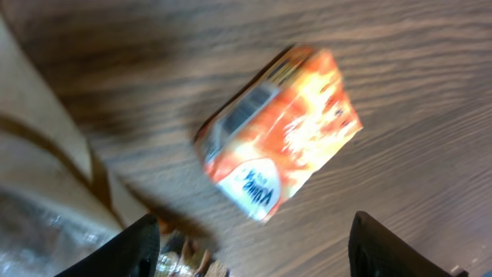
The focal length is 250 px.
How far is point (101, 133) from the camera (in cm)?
10.8
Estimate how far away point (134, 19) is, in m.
0.097
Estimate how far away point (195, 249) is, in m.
0.136
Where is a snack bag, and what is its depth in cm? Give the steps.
Position in the image: (280, 128)
Edge pixels: (219, 187), (339, 72)
Size in the image = √((339 - 219)² + (187 - 72)²) = 166 px
Actual size ≈ 7.5 cm
Distance = focal length × actual size / size in the image = 250 × 7.5 / 166 = 11.3 cm
